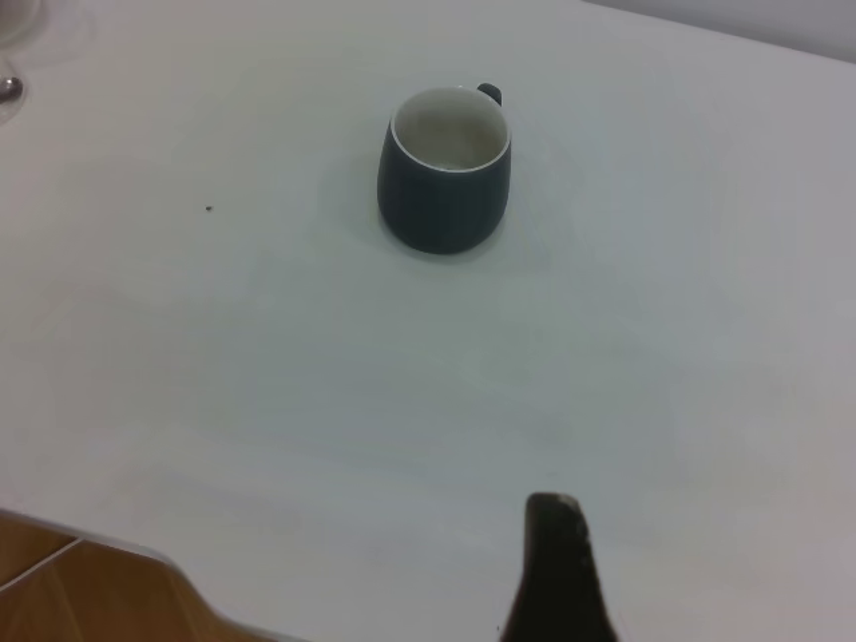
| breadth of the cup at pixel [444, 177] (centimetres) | 8.8 |
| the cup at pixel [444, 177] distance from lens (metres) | 0.519 |
